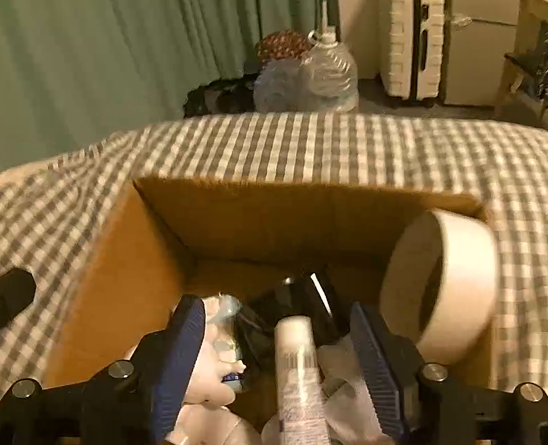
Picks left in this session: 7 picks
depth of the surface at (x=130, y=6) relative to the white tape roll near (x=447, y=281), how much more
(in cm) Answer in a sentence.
Depth-wise, the surface at (x=130, y=6) exceeds the white tape roll near (x=447, y=281) by 107.3 centimeters.
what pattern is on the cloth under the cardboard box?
It has a small checked pattern in dark and light tones.
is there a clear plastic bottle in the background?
Yes, behind the table
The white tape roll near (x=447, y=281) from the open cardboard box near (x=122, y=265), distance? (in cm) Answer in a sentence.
The vector from the white tape roll near (x=447, y=281) to the open cardboard box near (x=122, y=265) has a length of 18.5 centimeters.
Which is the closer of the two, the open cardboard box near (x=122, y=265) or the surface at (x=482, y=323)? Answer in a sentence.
In this photo, of the open cardboard box near (x=122, y=265) and the surface at (x=482, y=323), the one closer to the camera is the surface at (x=482, y=323).
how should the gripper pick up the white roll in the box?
Pinch its ring wall with one finger inside the hole and one outside, then lift it straight up.
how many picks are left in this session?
There are 7 picks left.
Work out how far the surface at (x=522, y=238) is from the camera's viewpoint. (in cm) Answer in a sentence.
The range from the camera to the surface at (x=522, y=238) is 22.7 centimeters.
